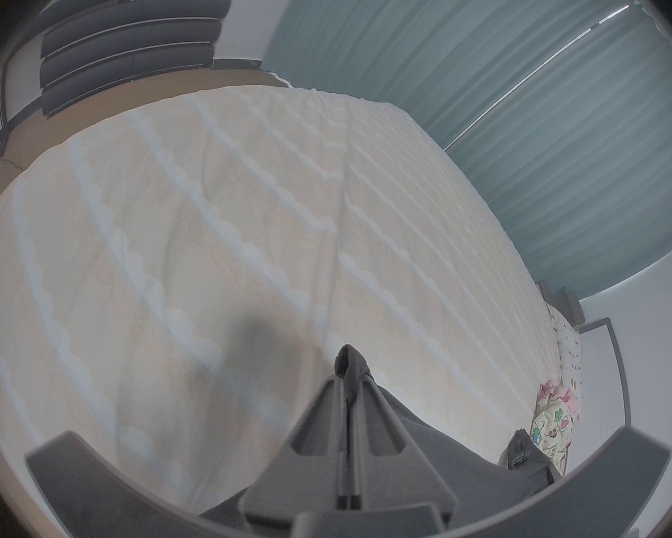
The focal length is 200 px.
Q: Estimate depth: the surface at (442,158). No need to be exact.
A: 74 centimeters
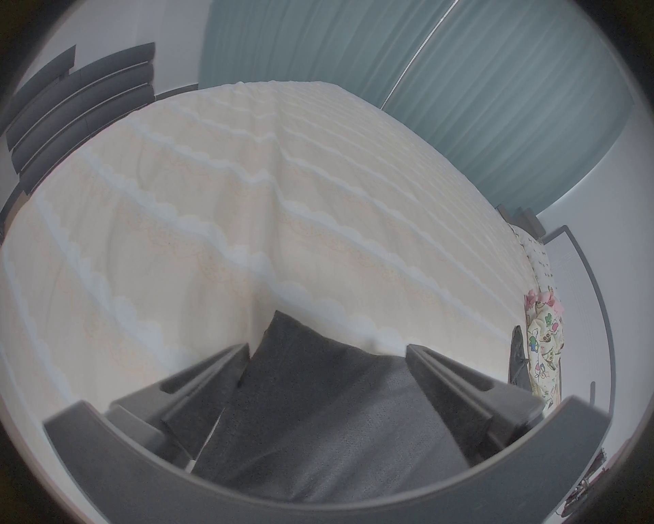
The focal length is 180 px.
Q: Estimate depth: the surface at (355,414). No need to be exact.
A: 9 centimeters
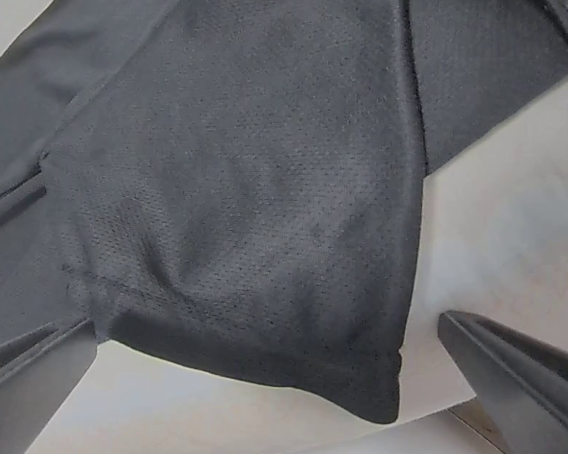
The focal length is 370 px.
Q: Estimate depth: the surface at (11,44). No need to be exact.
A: 25 centimeters
